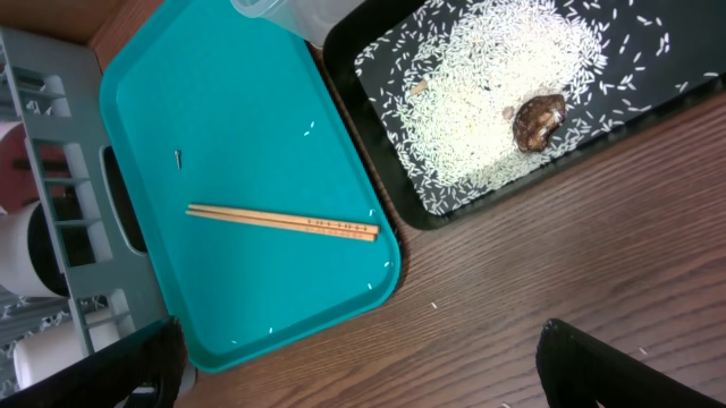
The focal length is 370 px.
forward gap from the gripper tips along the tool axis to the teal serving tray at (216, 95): 35.5 centimeters.
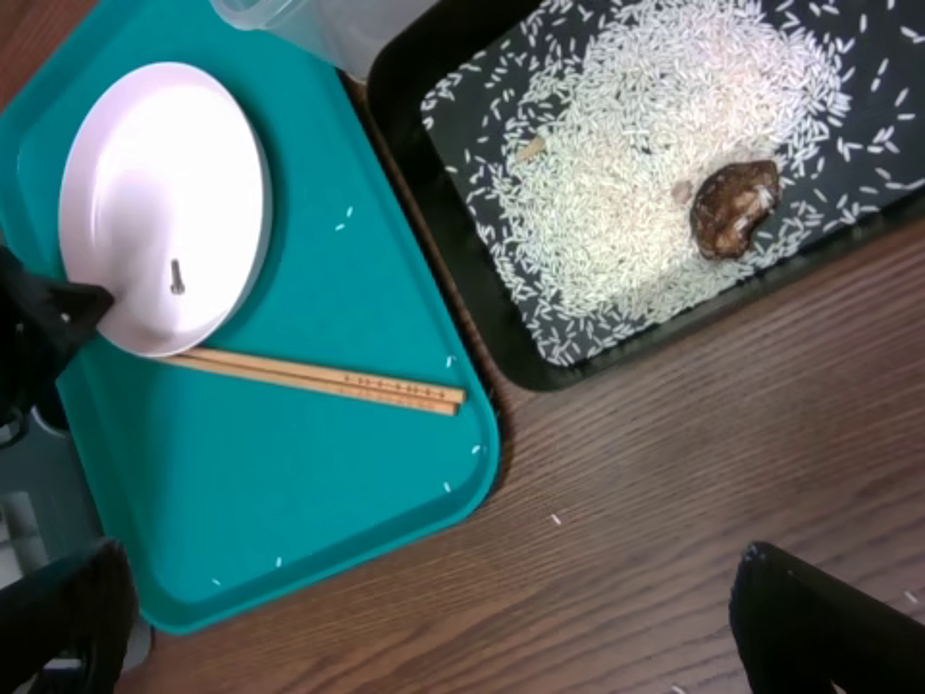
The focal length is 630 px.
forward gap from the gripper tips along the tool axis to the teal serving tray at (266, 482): 24.8 centimeters.
